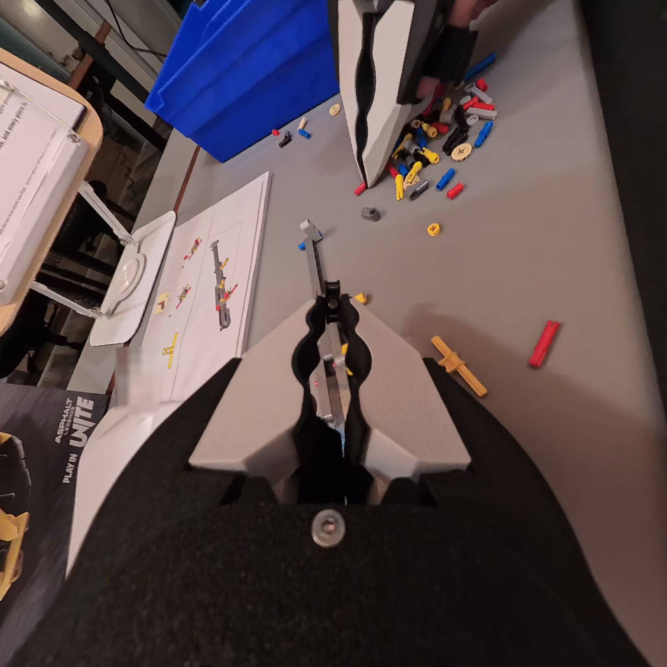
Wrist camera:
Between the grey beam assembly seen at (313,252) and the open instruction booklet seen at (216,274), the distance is 14.2cm.
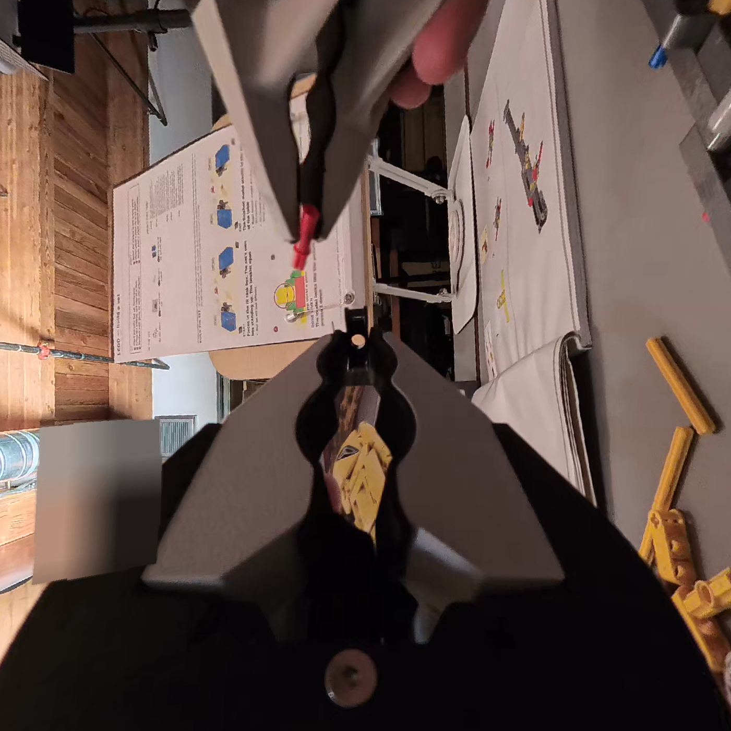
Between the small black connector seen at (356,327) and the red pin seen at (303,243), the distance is 3.2cm.
